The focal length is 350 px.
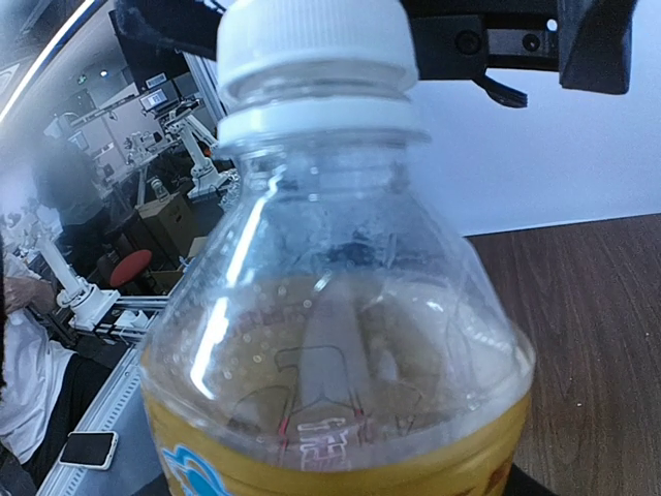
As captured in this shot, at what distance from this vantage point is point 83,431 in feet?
1.719

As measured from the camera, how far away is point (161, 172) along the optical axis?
3.236 meters

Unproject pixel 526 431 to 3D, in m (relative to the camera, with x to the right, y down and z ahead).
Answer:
(0.219, 0.213, 0.323)

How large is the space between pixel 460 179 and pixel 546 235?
198 millimetres

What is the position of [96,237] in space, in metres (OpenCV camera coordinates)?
(-1.855, -0.067, 2.289)

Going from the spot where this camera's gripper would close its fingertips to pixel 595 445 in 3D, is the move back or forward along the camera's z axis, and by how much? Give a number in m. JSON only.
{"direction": "forward", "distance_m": 0.177}

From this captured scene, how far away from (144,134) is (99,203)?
1.076m

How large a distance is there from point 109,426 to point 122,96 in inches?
152.08

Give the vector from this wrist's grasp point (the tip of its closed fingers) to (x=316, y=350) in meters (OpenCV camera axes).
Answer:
(-0.005, -0.037, -0.035)

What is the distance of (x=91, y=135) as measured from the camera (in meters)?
2.714

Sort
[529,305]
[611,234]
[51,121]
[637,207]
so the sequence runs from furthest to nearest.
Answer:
1. [51,121]
2. [637,207]
3. [611,234]
4. [529,305]

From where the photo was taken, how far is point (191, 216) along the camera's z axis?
292.2 centimetres

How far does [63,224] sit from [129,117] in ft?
5.154

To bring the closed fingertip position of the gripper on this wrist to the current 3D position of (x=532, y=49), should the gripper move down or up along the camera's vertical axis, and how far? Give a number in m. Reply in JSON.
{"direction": "up", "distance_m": 0.114}

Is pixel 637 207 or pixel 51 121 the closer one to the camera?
pixel 637 207

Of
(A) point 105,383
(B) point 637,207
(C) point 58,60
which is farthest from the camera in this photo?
(C) point 58,60

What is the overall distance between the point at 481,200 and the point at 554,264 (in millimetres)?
195

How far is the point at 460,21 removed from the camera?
8.4 cm

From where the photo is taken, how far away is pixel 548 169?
56.3 centimetres

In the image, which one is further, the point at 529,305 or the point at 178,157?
the point at 178,157

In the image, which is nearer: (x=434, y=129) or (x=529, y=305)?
(x=529, y=305)

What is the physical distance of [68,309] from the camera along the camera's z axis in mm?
837

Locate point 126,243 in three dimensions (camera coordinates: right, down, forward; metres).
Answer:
(-1.575, -0.019, 2.325)

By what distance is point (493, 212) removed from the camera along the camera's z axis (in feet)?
2.126

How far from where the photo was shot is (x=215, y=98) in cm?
65.0

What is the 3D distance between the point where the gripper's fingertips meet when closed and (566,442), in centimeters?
36.4

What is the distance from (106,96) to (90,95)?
207 millimetres
